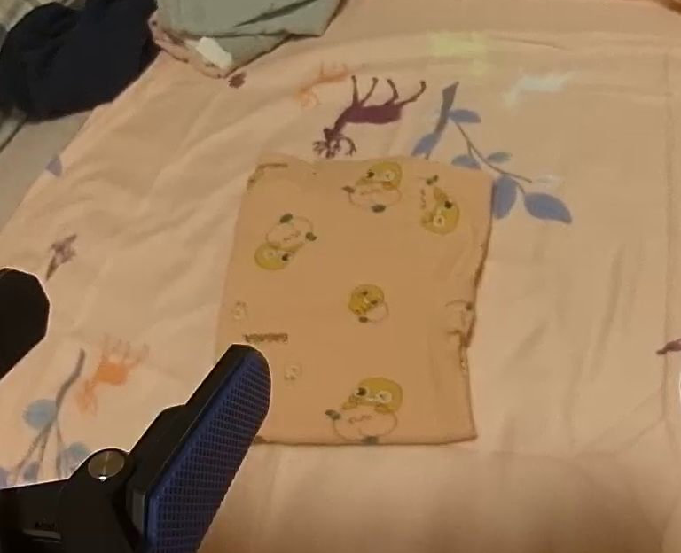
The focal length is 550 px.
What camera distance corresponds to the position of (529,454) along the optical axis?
29.1 centimetres

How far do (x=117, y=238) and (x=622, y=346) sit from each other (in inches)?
17.68

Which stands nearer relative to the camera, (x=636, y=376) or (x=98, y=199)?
(x=636, y=376)

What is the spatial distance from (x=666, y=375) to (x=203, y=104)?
0.535m

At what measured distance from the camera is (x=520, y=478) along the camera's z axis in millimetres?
284

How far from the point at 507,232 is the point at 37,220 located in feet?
1.693

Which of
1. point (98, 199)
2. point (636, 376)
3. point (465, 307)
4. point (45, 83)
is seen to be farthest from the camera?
point (45, 83)

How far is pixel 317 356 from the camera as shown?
35.7 centimetres

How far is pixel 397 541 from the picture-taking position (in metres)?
0.287

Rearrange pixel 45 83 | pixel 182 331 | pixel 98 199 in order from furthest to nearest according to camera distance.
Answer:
pixel 45 83 > pixel 98 199 > pixel 182 331

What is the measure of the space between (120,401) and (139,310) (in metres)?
0.081

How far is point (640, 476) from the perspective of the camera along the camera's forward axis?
0.259m

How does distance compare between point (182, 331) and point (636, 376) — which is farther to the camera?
point (182, 331)

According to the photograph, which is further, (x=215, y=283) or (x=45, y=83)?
(x=45, y=83)

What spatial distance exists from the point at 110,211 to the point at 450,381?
1.282 feet

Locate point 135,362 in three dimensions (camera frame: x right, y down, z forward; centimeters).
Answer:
(-16.9, 7.2, 41.7)

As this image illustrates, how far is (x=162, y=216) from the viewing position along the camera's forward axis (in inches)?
19.73

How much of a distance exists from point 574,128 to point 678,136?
0.093 metres

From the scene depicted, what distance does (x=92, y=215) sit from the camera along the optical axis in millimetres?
536

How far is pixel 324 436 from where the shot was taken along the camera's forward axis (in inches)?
12.99

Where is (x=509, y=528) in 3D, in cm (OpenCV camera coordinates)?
(8.5, 14.4, 27.1)

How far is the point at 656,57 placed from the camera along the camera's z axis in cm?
43.0

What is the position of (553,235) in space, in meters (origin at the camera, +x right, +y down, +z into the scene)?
(0.153, -0.028, 0.368)
